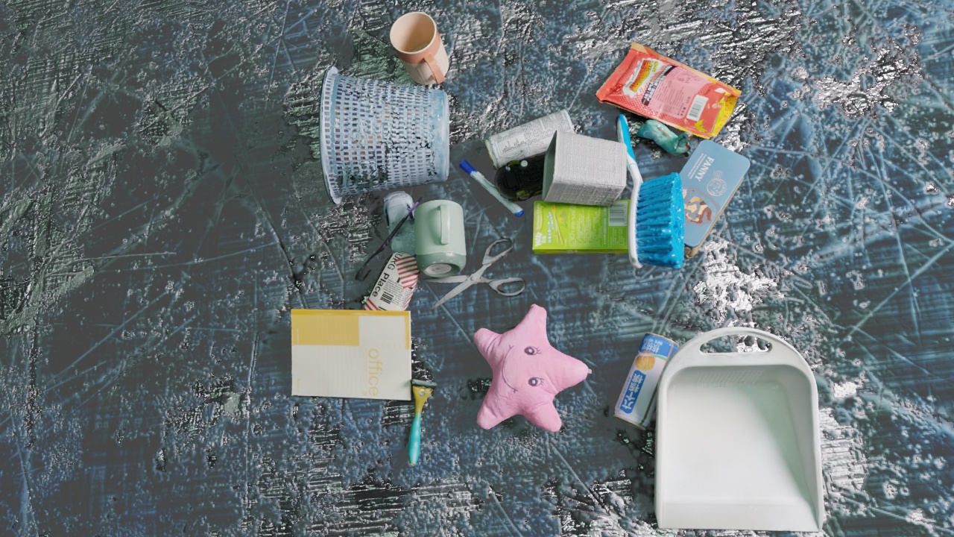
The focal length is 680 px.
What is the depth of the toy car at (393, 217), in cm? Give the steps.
Opposite edges: (398, 191), (400, 252)
True span across the line of sight ≈ 10.5 cm
Span in pixels = √((400 - 398)² + (252 - 191)²) = 61 px
Distance from the camera = focal length · true span / span in pixels = 680 · 10.5 / 61 = 117.0 cm
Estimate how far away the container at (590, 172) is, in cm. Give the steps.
Opposite edges: (544, 168), (627, 168)
True span across the line of sight ≈ 12.9 cm
Span in pixels = 627 - 544 = 83 px
Distance from the camera = focal length · true span / span in pixels = 680 · 12.9 / 83 = 105.7 cm
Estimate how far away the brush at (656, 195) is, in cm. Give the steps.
Opposite edges: (623, 114), (637, 268)
True span across the line of sight ≈ 23.6 cm
Span in pixels = √((637 - 623)² + (268 - 114)²) = 155 px
Distance from the camera = focal length · true span / span in pixels = 680 · 23.6 / 155 = 103.5 cm
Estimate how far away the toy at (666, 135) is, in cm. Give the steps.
Opposite edges: (639, 128), (689, 150)
True span across the line of sight ≈ 8.8 cm
Span in pixels = √((689 - 639)² + (150 - 128)²) = 55 px
Distance from the camera = focal length · true span / span in pixels = 680 · 8.8 / 55 = 108.8 cm
